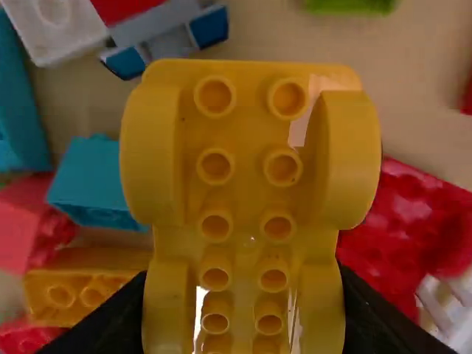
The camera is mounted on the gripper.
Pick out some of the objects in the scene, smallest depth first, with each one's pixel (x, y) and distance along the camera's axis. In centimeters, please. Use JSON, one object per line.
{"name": "white toy block", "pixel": [159, 20], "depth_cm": 9.9}
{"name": "white toy block", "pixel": [51, 32], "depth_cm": 10.4}
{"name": "teal toy block", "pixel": [86, 186], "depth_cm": 11.2}
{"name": "red toy block", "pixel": [32, 231], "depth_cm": 11.4}
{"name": "teal toy block", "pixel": [23, 144], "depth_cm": 11.5}
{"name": "red toy block", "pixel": [417, 224], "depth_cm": 11.7}

